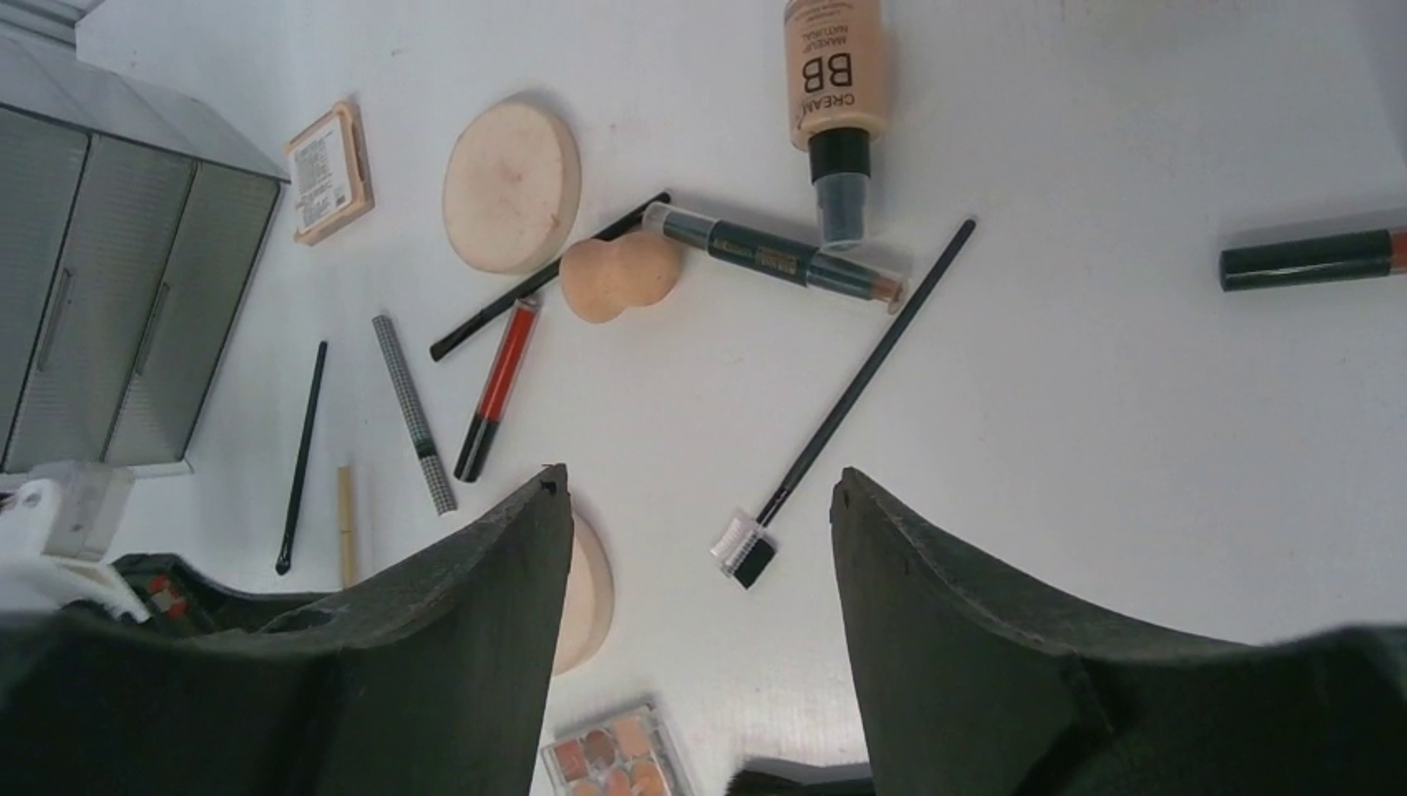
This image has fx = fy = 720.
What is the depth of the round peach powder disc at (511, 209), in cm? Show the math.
Physical size ≈ 9.0 cm
Edge pixels: (511, 100), (511, 272)
Size in pixels = 272 - 100 = 172 px
Depth = focal length * physical size / size in pixels = 720 * 9.0 / 172 = 37.7 cm
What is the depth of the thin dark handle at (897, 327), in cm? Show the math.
Physical size ≈ 14.8 cm
Edge pixels: (761, 524), (974, 219)
Size in pixels = sqrt((974 - 761)^2 + (524 - 219)^2) = 372 px
Depth = focal length * physical size / size in pixels = 720 * 14.8 / 372 = 28.6 cm
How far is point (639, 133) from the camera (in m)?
0.343
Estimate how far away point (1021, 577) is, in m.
0.091
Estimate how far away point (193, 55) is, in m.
0.559
